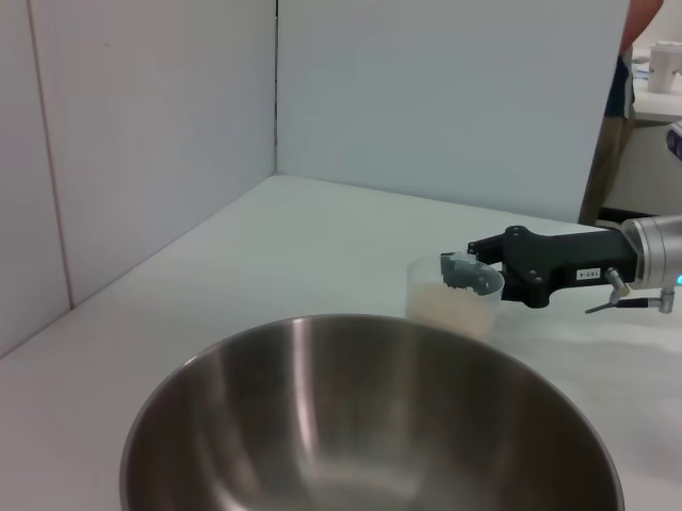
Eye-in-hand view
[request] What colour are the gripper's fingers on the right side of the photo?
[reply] Black
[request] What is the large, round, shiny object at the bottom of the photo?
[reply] It is a metal bowl.
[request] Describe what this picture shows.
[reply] A robot arm's gripper holds a clear container with pale contents over a white surface, with a large metal bowl in the foreground and pale panels behind.
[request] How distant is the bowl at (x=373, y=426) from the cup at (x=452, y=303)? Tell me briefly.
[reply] Around 12.6 cm.
